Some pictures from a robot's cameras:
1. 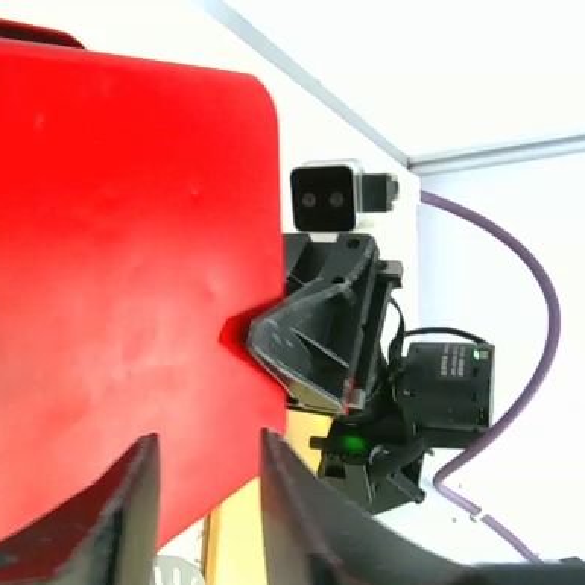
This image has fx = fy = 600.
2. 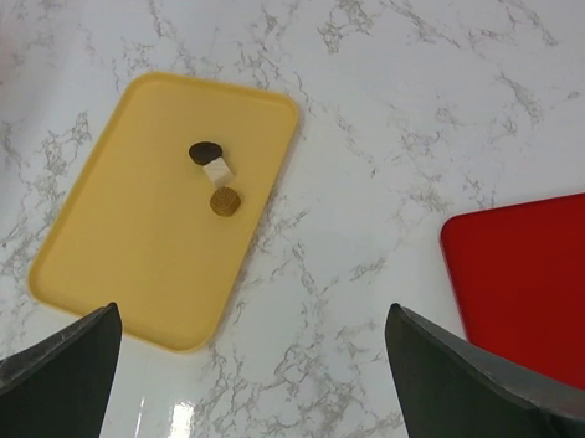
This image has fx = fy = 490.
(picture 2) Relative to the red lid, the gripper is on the left.
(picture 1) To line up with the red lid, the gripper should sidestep left.
